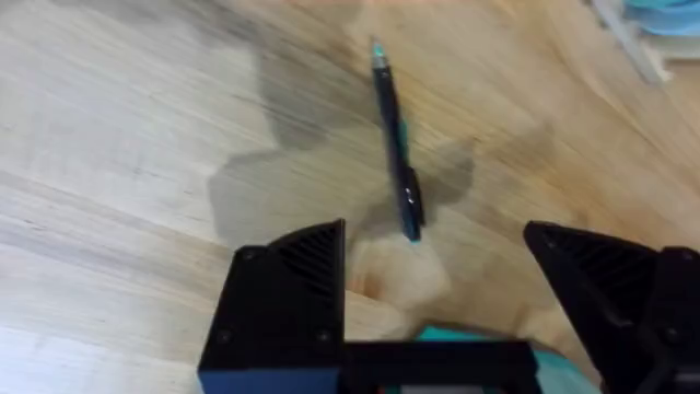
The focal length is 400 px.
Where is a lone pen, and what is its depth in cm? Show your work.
Location: (395, 142)
Edges: (374, 41), (418, 241)
Size in the image = sqrt((418 - 374)^2 + (241 - 41)^2) = 205 px
Real size ≈ 14.4 cm
Distance from the camera = focal length * real size / size in the image = 400 * 14.4 / 205 = 28.1 cm
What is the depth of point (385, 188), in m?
0.288
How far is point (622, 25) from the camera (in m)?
0.297
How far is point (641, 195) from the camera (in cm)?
37.9
